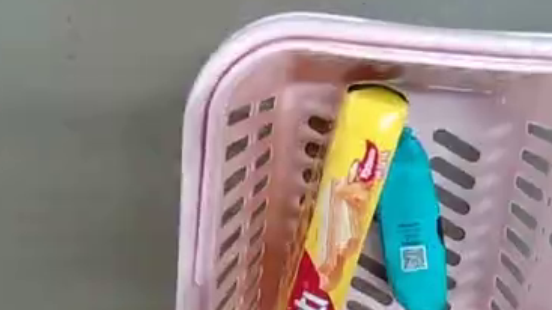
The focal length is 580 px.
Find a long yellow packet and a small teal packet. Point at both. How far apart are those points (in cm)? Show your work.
Long yellow packet: pixel (372, 116), depth ≈ 29.1 cm
Small teal packet: pixel (414, 255), depth ≈ 35.6 cm
Gap in the image plane ≈ 8.2 cm
Depth gap = 35.6 − 29.1 = 6.5 cm
Total distance = √(gap in the image plane² + depth gap²) = √(8.2² + 6.5²) = 10.5 cm
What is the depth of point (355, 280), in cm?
41.8
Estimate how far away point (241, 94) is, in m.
0.271
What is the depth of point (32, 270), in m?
0.452
